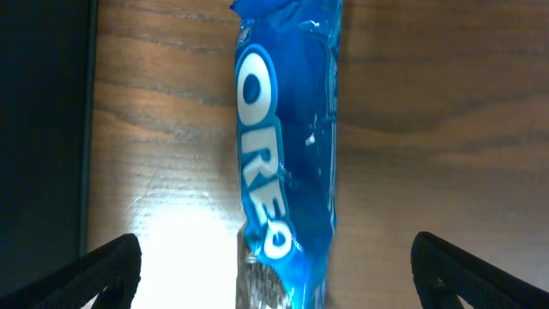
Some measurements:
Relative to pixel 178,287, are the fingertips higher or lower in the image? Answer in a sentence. In the image, the fingertips appear higher than pixel 178,287.
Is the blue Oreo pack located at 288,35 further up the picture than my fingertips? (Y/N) Y.
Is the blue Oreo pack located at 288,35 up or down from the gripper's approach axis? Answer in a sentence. In the gripper's own frame, pointing straight at the blue Oreo pack located at 288,35 requires the gripper to move up.
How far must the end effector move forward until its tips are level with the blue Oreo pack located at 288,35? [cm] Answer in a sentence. The forward distance from the fingertips along the tool axis to the blue Oreo pack located at 288,35 is 4.0 cm.
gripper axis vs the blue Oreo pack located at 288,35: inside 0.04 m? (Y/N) N
